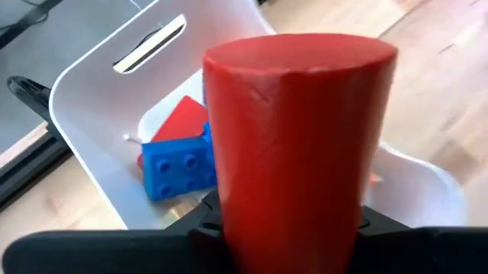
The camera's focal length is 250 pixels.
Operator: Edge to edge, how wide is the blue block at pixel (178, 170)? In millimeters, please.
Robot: 40 mm
